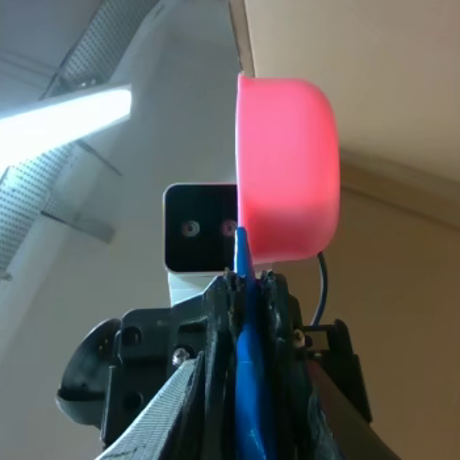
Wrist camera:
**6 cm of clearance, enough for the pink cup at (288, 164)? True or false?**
True

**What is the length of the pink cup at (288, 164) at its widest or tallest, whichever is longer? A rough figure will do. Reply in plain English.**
Tip to tip, the pink cup at (288, 164) measures about 6 cm.

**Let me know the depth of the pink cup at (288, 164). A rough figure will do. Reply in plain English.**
Seen from the camera, the pink cup at (288, 164) lies at a depth of 14 cm.

